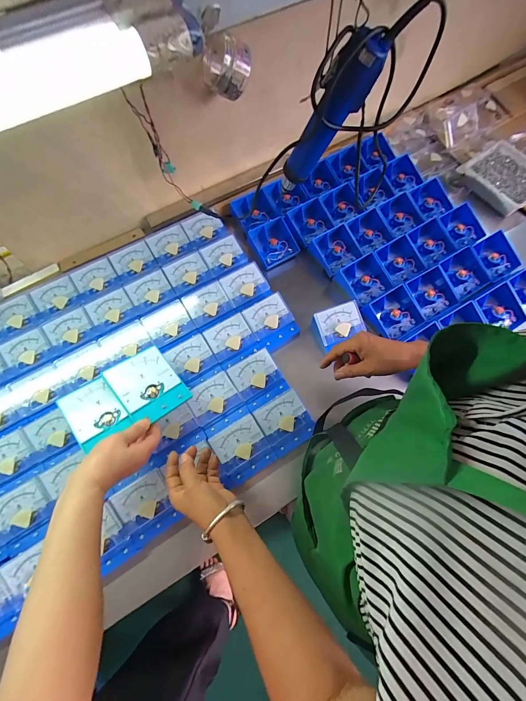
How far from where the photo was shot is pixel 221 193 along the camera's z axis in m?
0.745

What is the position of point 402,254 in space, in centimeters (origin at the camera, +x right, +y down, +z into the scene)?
(32.4, -22.3, 68.8)

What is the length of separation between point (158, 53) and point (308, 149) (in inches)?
10.27

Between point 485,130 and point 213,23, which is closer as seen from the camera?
point 213,23

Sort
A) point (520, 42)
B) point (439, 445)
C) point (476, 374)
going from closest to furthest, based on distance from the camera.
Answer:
1. point (439, 445)
2. point (476, 374)
3. point (520, 42)

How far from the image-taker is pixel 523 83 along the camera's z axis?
2.761 feet

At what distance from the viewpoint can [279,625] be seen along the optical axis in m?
0.286

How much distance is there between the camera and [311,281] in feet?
2.228

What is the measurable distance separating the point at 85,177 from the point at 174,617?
3.357 ft

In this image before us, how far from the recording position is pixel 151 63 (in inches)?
9.12

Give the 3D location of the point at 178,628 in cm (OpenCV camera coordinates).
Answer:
(-20.3, 66.8, 70.9)

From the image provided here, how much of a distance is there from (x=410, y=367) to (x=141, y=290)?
1.775 ft

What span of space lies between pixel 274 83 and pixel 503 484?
2.307 ft

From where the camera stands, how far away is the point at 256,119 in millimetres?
650

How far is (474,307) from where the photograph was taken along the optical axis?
1.943 feet

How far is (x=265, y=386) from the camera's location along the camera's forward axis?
563 mm

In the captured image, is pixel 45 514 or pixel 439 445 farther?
pixel 45 514

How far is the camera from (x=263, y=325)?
0.603 meters

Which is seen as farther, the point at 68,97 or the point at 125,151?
the point at 125,151

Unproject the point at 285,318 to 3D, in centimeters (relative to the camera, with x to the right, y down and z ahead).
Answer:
(4.8, -6.7, 61.7)

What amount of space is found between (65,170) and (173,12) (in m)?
0.445

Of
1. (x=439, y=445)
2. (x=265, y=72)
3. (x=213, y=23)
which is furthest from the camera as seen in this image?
(x=265, y=72)

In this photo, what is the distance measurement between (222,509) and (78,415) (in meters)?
0.266
